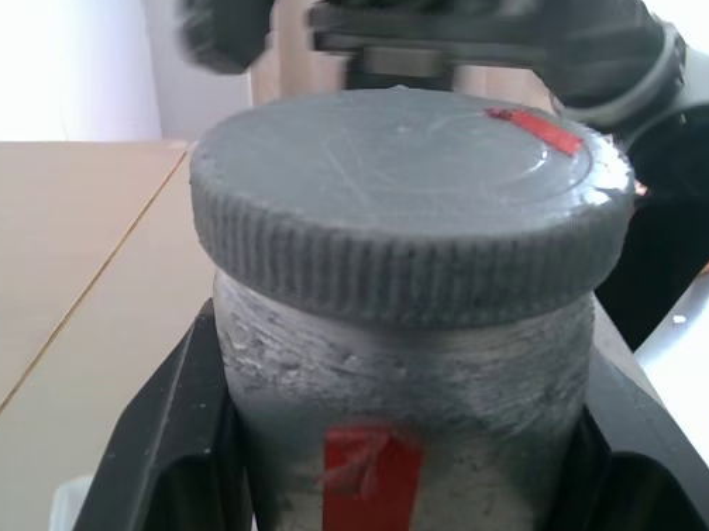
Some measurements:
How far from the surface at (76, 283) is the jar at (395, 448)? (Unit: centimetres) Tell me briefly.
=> The surface at (76, 283) lies at a distance from the jar at (395, 448) of about 44.0 centimetres.
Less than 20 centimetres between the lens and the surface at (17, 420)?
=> nope
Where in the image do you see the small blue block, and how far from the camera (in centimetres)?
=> I don't see any small blue block in this image.
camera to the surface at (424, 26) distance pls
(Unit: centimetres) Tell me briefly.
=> From where the picture was taken, the surface at (424, 26) is about 14.5 centimetres away.
